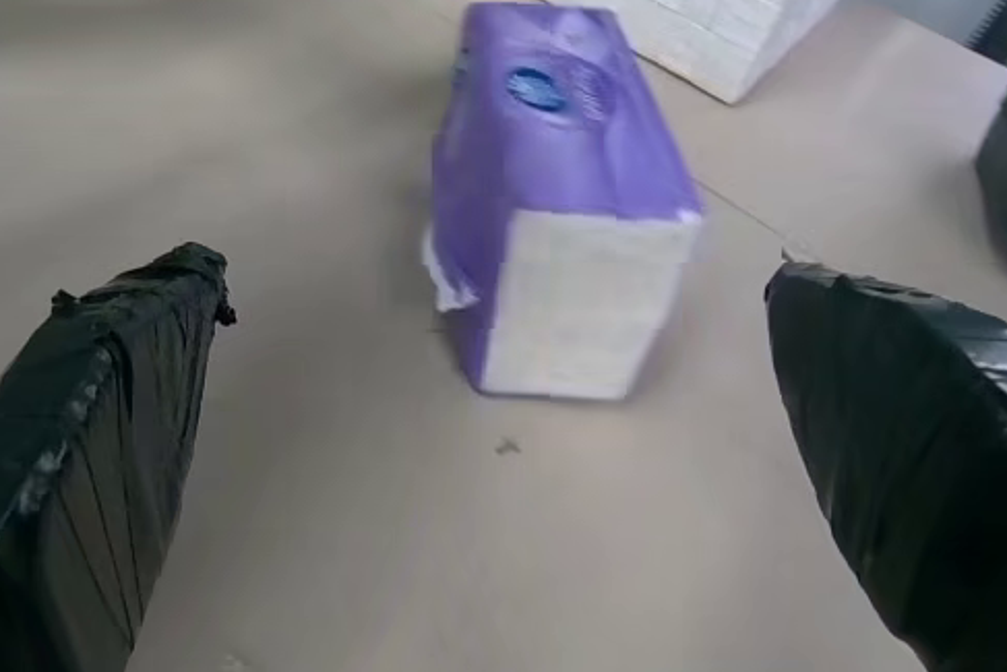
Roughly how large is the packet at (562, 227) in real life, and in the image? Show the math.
Real size ≈ 14.4 cm
Endpoints: (544, 396), (586, 9)
Apparent size = √((586 − 544)² + (396 − 9)²) = 389 px
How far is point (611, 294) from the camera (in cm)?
25.0
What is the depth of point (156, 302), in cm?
8.3
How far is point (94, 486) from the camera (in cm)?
6.4
